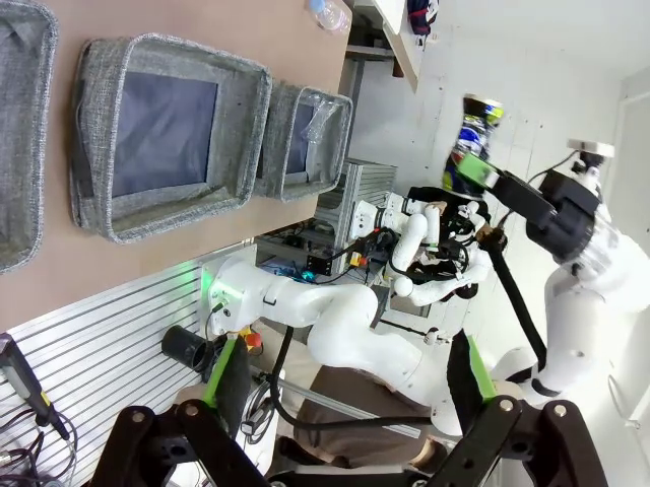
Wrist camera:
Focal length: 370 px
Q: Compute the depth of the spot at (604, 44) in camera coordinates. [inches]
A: Approximately 85.0 in.
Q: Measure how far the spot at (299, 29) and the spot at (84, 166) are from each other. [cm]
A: approx 54.7 cm
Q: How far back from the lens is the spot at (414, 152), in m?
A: Somewhere near 3.241 m.
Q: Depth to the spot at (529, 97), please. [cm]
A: 269.1 cm, roughly.
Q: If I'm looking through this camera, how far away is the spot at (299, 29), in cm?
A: Approximately 67.1 cm.
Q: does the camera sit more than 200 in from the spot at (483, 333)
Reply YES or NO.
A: NO
